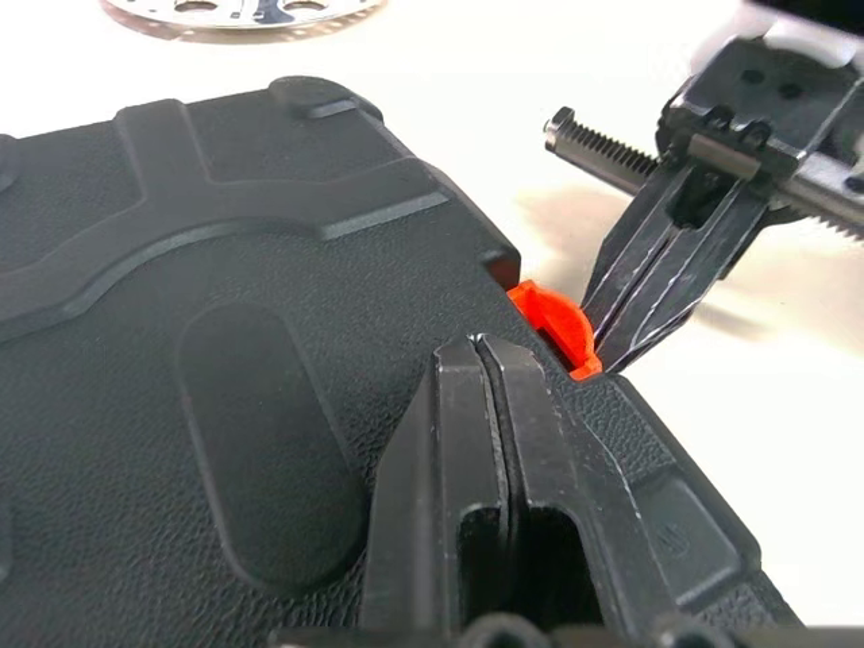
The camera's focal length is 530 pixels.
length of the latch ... 27 mm.
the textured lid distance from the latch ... 69 mm.
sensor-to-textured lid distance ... 118 mm.
